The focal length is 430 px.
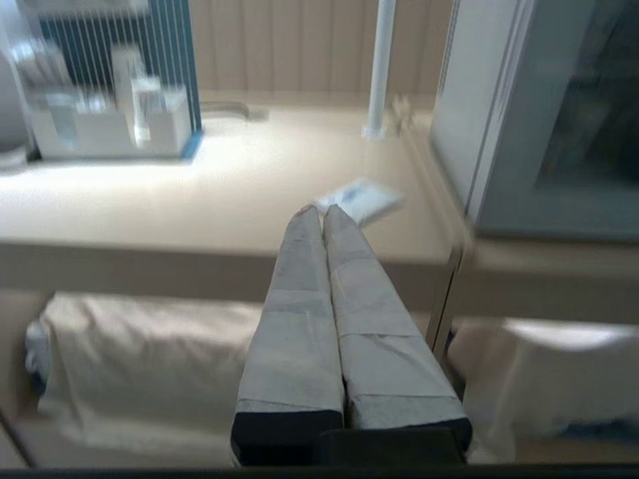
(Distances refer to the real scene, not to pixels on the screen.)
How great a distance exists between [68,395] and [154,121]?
0.61 meters

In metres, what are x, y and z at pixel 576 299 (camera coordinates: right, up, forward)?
(0.339, -0.079, 0.598)

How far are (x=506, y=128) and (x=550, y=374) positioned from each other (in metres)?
0.53

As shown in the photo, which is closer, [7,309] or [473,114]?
[473,114]

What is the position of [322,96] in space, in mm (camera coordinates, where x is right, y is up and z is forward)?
(5, 378, 1148)

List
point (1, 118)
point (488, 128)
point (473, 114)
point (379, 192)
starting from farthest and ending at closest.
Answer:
point (1, 118), point (379, 192), point (473, 114), point (488, 128)

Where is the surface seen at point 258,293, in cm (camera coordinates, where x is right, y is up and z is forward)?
(-8.9, -7.8, 61.3)

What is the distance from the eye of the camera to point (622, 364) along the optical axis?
824mm

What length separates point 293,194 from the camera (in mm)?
717

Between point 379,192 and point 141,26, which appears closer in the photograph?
point 379,192

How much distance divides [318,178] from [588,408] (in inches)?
26.93

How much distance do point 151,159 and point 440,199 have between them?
1.788 feet

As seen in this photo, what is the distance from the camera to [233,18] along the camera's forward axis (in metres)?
1.05

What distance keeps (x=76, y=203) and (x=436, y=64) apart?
890 millimetres

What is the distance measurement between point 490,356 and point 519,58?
1.951 feet

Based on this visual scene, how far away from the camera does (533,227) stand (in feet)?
2.02

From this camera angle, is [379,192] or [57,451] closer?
[379,192]

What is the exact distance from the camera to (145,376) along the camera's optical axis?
2.863ft

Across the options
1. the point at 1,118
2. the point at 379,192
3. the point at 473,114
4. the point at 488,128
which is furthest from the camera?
the point at 1,118

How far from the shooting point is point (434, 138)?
2.827 ft

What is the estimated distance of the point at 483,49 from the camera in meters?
0.61

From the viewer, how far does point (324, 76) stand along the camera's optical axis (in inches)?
44.26

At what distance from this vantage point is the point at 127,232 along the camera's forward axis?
1.972 ft
